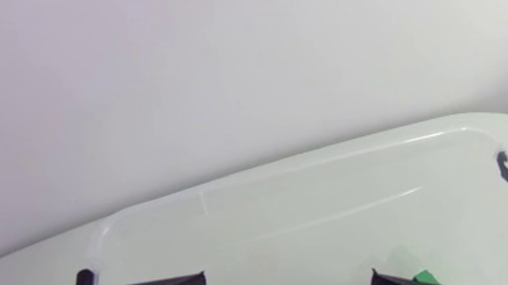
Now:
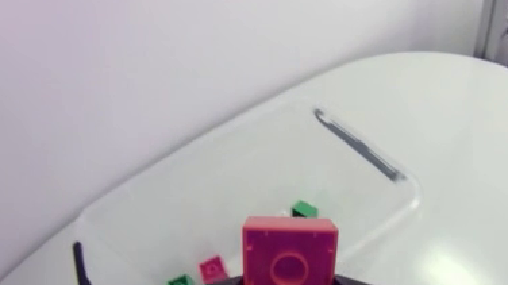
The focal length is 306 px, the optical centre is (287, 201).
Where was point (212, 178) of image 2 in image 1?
[336, 216]
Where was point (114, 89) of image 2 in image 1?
[195, 64]
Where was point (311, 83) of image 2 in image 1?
[420, 124]
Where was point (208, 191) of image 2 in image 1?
[323, 233]
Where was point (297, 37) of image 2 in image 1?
[417, 66]
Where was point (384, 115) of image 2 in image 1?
hidden
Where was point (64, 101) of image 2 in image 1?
[126, 60]
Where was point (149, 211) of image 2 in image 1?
[223, 244]
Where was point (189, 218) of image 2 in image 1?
[280, 267]
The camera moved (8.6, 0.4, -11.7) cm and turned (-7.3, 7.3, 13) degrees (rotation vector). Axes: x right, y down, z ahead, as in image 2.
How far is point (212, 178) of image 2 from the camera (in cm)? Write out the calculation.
Same point in image 1: (336, 216)
Lens distortion: small
Corrected for the turn = (336, 216) rotated by (7.3, -7.3, -13) degrees = (295, 170)
Shift in x = 295 − 212 = 83 px
Pixels from centre = 295 − 287 = 8 px
Depth = (focal length × move right − pixels from centre × move ahead) ÷ shift = (306 × 8.6 − 8 × (-11.7)) ÷ 83 = (2631.6 − (-93.6)) ÷ 83 = 2725.2 ÷ 83 = 32.8 cm
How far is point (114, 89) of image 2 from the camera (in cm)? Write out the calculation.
Same point in image 1: (195, 64)
Lens distortion: too large to triangulate
Depth ≈ 42.2 cm
